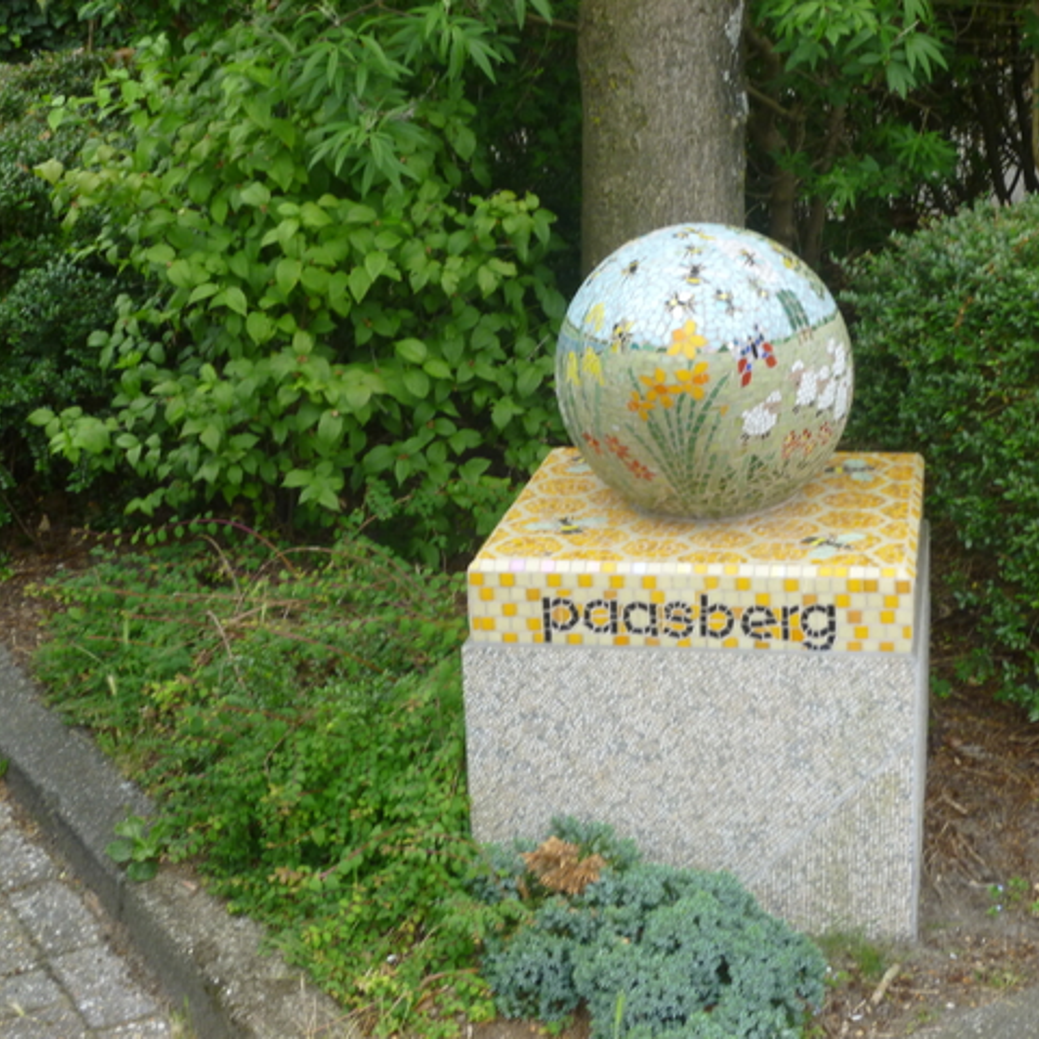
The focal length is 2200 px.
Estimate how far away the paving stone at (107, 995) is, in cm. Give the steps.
Edge pixels: (87, 947), (156, 1036)
Physical size ≈ 15.5 cm
Size in the image = √((156 − 87)² + (1036 − 947)²) = 113 px
Distance = focal length × physical size ÷ size in the image = 2200 × 15.5 ÷ 113 = 301.8 cm
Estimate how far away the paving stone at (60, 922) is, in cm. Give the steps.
Edge pixels: (35, 886), (71, 952)
Physical size ≈ 10.9 cm
Size in the image = √((71 − 35)² + (952 − 886)²) = 75 px
Distance = focal length × physical size ÷ size in the image = 2200 × 10.9 ÷ 75 = 319.7 cm
